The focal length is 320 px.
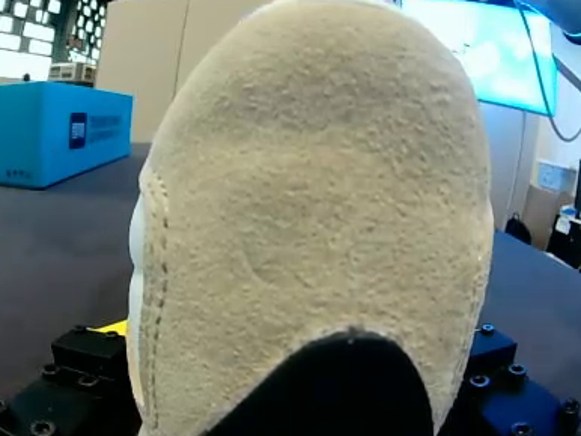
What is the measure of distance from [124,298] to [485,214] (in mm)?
179

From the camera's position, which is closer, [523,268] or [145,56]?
[523,268]

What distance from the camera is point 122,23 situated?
6.625 ft

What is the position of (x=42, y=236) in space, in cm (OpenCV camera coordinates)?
(-20.6, 2.1, 20.7)

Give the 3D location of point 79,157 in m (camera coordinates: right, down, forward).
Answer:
(-0.331, -0.089, 0.412)

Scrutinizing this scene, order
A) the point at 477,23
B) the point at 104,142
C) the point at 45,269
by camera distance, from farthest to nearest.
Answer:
the point at 477,23
the point at 104,142
the point at 45,269

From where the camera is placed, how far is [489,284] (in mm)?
228

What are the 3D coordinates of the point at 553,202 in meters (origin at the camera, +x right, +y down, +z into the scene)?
(2.191, -0.077, 1.988)

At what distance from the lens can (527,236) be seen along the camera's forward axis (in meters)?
2.01

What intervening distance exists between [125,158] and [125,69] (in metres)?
2.13

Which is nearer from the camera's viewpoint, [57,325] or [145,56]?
[57,325]

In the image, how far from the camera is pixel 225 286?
5.0 centimetres

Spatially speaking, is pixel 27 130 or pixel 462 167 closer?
pixel 462 167

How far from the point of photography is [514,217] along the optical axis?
7.183 feet

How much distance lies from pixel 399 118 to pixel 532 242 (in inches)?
115.36

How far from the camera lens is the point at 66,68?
2999mm

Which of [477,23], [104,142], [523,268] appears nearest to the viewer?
[523,268]

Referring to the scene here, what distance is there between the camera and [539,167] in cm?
220.5

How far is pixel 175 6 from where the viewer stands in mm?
1988

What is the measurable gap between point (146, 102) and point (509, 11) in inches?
105.68

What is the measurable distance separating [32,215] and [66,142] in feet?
0.58

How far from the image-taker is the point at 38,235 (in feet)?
0.68

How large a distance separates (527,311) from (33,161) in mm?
538
